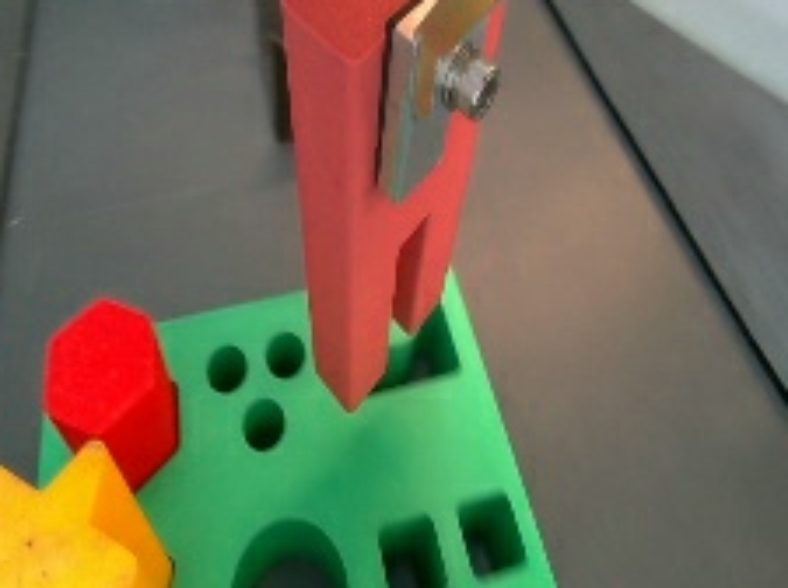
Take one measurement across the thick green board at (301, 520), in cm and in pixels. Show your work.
Real size ≈ 16.5 cm
Edge pixels: (177, 558), (512, 456)
Size in the image = √((512 - 177)² + (558 - 456)²) = 350 px
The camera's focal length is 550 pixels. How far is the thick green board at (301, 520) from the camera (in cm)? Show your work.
Distance = focal length · real size / size in the image = 550 · 16.5 / 350 = 25.9 cm
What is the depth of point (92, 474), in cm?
16.3
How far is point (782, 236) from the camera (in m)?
0.365
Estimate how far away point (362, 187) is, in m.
0.141
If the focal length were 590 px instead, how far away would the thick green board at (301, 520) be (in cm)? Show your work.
Distance = focal length · real size / size in the image = 590 · 16.5 / 350 = 27.8 cm
